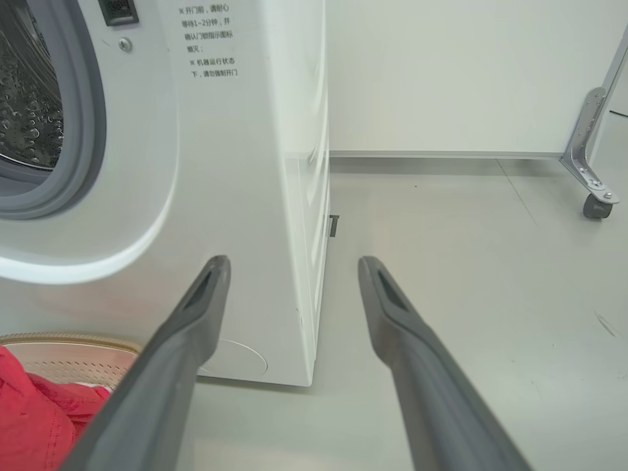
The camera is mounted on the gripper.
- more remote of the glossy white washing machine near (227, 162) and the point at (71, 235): point at (71, 235)
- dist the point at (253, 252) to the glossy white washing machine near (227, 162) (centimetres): 8.5
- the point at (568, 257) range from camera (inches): 26.6
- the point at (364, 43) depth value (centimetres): 73.1
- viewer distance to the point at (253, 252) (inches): 11.2
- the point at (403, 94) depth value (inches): 31.1
